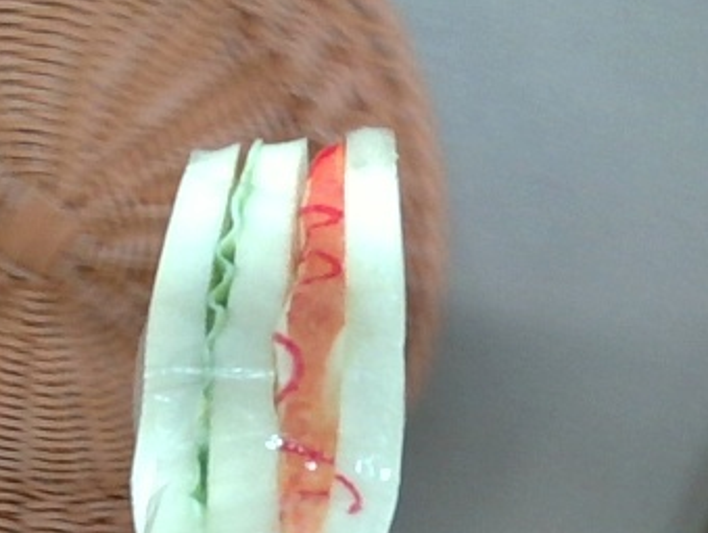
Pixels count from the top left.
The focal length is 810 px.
- sandwich position in the image: x=268, y=454
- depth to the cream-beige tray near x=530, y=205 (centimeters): cream-beige tray not visible
